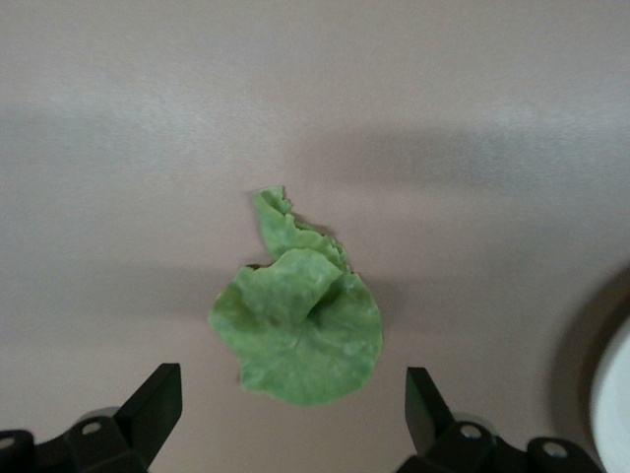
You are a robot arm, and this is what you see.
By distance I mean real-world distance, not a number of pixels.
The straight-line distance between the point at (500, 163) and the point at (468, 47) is 66 mm.
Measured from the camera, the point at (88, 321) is 246 mm away.
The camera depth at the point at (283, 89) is 210 mm.
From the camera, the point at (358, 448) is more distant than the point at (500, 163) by 50 mm.
